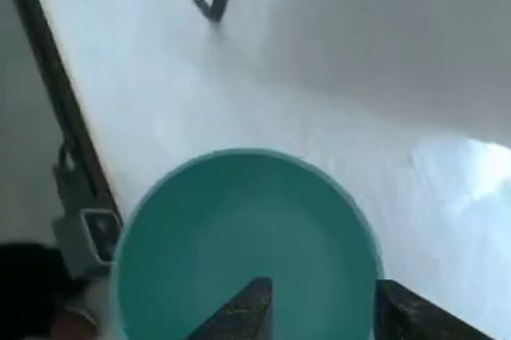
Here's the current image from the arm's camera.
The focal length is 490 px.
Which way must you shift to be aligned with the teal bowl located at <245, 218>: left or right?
I'd say left.
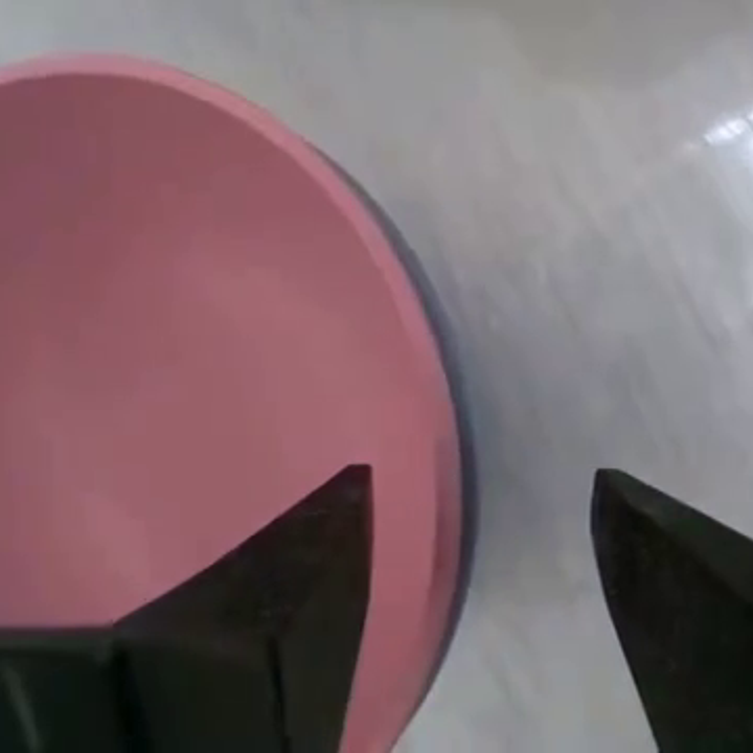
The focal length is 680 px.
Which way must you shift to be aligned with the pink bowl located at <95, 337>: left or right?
I'd say left.
